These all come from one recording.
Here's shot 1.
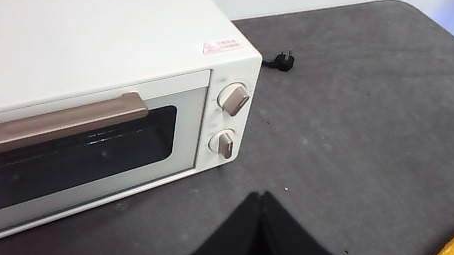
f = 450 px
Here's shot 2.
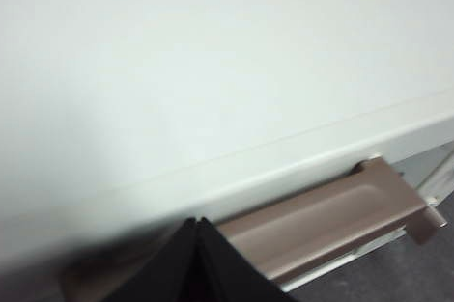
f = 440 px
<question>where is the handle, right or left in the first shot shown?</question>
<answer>Left.</answer>
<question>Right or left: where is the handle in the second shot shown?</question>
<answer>Right.</answer>
